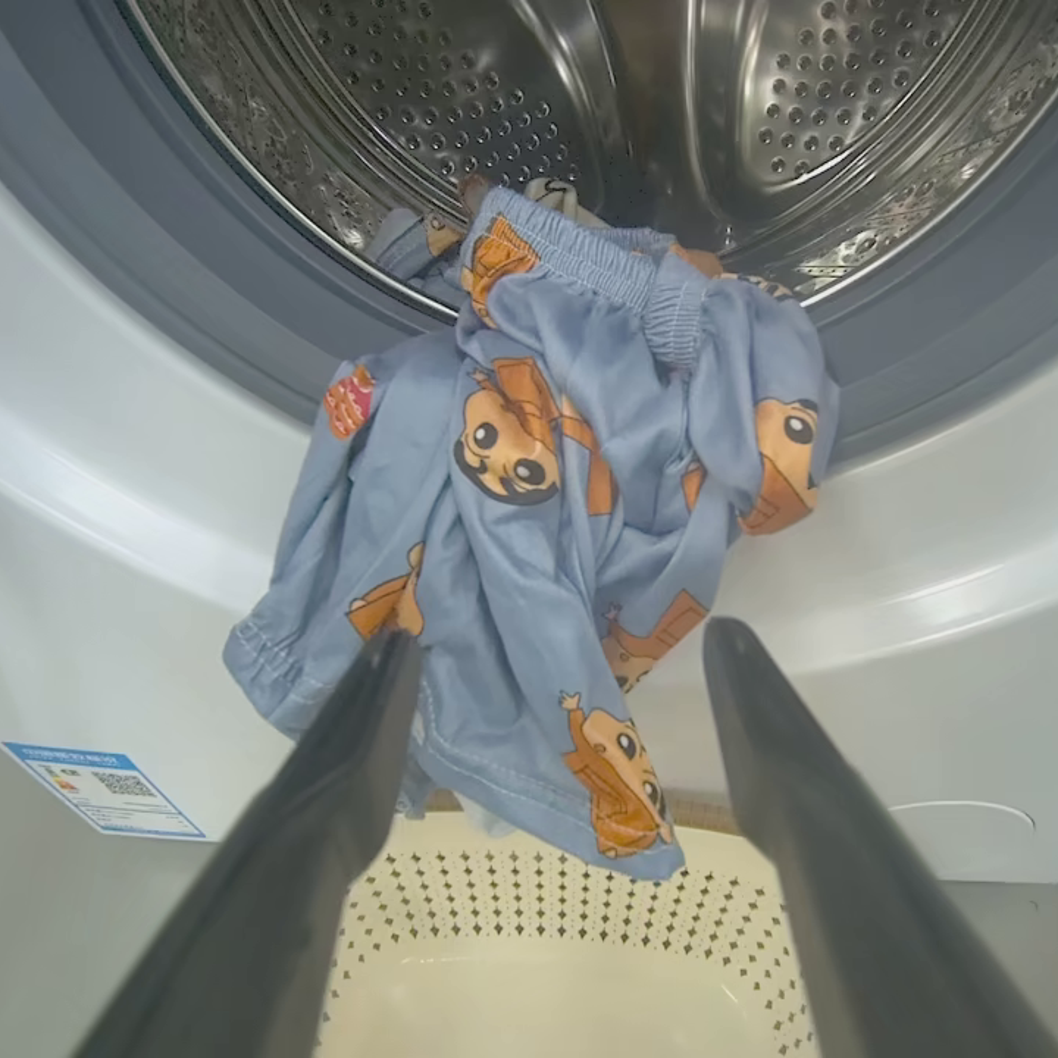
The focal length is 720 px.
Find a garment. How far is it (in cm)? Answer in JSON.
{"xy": [553, 453], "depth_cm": 18.9}
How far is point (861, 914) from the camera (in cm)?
6.0
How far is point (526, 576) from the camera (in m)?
0.187
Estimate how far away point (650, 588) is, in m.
0.197
